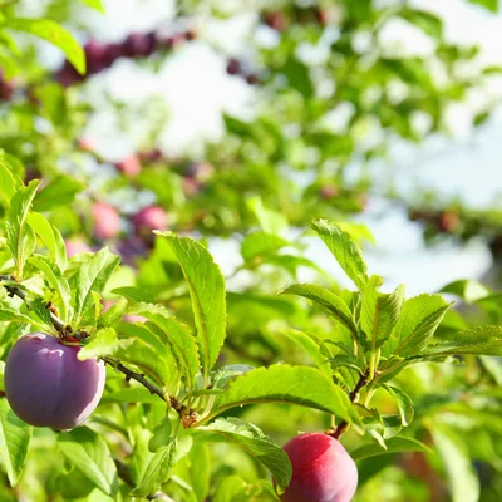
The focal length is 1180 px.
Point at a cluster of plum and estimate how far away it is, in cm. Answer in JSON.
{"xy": [121, 50], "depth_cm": 180.0}
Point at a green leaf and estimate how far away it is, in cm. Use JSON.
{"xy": [286, 390], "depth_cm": 57.1}
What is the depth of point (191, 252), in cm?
58.6
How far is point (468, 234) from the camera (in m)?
2.205
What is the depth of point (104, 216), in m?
1.325
